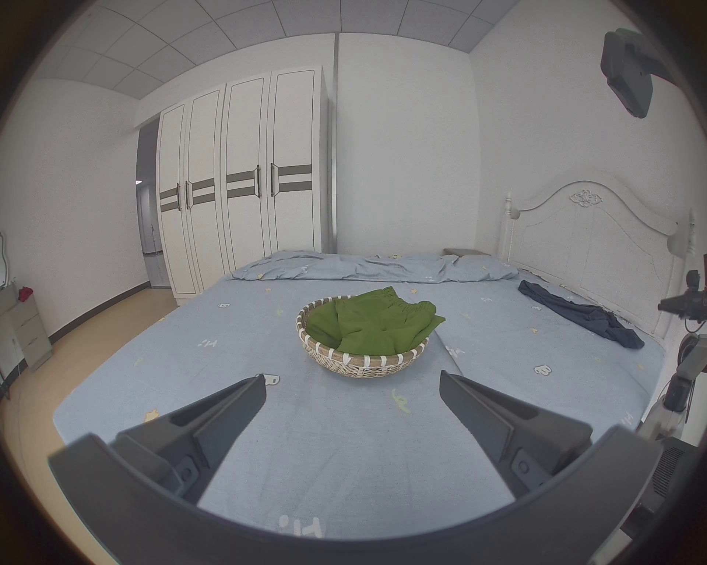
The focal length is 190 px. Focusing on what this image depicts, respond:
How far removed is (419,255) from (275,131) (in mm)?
1348

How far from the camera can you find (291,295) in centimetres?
71.9

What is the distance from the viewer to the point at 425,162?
5.346 feet

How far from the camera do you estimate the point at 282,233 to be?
135.3cm

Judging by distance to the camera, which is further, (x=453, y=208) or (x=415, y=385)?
(x=453, y=208)

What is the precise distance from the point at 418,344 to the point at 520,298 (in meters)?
0.72

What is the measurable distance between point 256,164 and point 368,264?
1.13 metres

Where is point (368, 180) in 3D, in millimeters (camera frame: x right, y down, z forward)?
(146, -982, 1698)

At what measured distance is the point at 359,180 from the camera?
1694 millimetres

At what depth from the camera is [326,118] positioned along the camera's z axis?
1360 millimetres

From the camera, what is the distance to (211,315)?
1.799 ft

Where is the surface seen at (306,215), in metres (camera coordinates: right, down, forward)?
(-0.333, -0.491, 1.314)

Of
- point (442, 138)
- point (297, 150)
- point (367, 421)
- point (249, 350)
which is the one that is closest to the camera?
point (367, 421)

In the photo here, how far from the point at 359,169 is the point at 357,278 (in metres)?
1.31

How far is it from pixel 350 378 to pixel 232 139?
5.700ft

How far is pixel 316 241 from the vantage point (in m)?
1.38

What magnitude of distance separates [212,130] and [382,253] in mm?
1893

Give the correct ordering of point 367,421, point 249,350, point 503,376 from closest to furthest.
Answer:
point 367,421, point 503,376, point 249,350

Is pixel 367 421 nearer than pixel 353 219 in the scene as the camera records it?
Yes

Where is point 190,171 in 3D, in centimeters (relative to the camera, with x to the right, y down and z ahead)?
(-134.8, -92.7, 114.1)

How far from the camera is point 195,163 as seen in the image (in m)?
1.12

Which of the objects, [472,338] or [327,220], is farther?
[327,220]

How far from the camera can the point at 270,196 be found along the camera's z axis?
1258 millimetres
